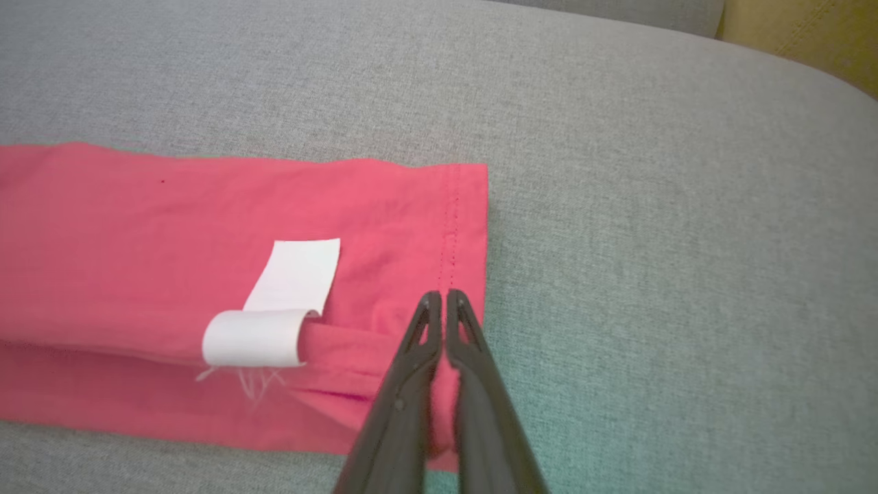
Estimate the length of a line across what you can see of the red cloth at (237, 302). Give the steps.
True span ≈ 12.4 cm
Opposite edges: (230, 445), (245, 158)
Span in the image = √((245 − 230)² + (445 − 158)²) = 287 px
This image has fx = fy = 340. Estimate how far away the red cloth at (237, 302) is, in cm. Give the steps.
Depth = focal length × true span ÷ span in the image = 340 × 12.4 ÷ 287 = 14.7 cm
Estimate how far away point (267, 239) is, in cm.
13.7
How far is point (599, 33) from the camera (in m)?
0.22
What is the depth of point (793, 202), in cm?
17.0
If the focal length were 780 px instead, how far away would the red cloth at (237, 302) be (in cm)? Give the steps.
Depth = focal length × true span ÷ span in the image = 780 × 12.4 ÷ 287 = 33.7 cm
